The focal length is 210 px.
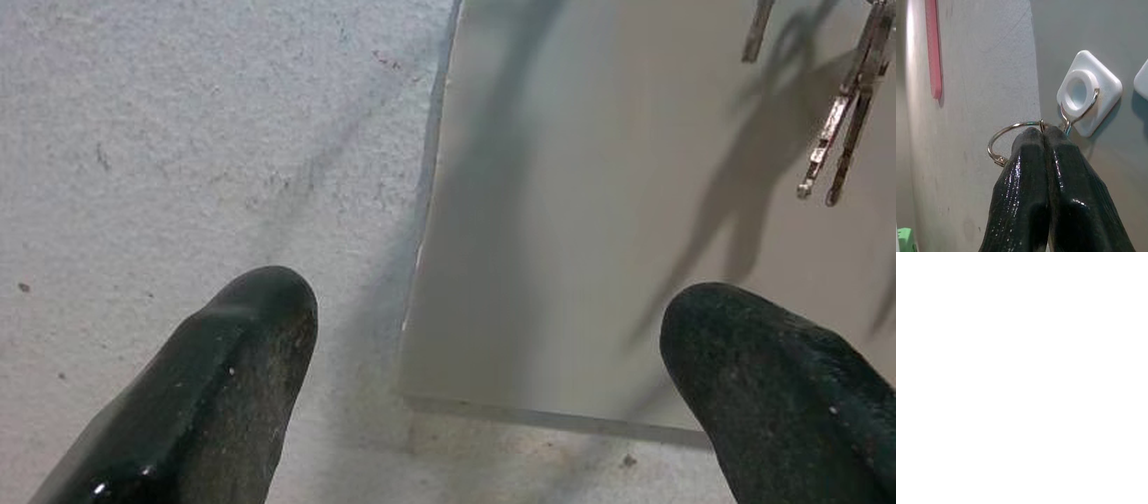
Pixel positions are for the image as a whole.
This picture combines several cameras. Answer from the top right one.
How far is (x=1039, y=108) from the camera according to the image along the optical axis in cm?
16.4

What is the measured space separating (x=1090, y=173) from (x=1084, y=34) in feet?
0.28

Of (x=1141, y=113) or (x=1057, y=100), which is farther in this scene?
(x=1057, y=100)

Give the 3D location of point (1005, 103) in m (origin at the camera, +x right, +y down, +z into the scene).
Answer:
(-0.018, -0.023, 0.220)

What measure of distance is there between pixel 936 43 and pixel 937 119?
0.20m

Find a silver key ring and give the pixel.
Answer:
(1011,137)

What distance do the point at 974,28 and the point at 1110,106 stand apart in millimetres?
256

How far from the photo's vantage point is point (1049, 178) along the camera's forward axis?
67 mm

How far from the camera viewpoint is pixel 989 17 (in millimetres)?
249

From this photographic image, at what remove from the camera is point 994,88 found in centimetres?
24.4

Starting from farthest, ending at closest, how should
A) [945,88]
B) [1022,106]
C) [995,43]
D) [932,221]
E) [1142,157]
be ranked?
1. [932,221]
2. [945,88]
3. [995,43]
4. [1022,106]
5. [1142,157]

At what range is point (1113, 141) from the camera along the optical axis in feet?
0.34

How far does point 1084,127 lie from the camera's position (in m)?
0.12

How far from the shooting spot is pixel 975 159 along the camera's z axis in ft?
1.05

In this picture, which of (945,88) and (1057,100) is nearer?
(1057,100)

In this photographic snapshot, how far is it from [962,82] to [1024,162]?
0.33 meters

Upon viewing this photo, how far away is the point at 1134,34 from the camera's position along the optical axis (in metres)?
0.09

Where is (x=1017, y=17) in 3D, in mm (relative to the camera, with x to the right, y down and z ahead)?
(-4, -98, 188)
